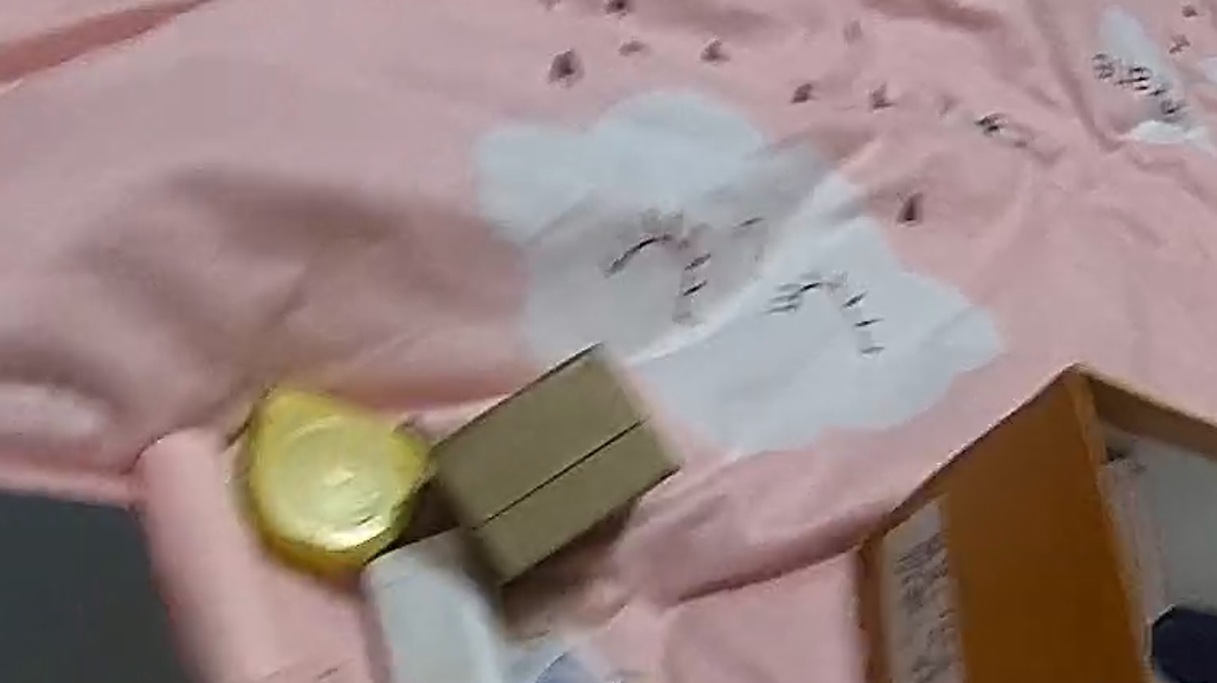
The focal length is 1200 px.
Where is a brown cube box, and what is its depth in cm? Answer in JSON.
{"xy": [555, 479], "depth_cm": 34.2}
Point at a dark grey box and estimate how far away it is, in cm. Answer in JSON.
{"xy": [5, 650], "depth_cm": 24.3}
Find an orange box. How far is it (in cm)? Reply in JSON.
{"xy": [997, 632], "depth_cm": 32.8}
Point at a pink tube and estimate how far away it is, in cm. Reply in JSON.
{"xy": [219, 592], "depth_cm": 32.5}
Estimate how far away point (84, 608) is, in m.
0.26
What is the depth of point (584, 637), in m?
0.38
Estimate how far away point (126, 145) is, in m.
0.34
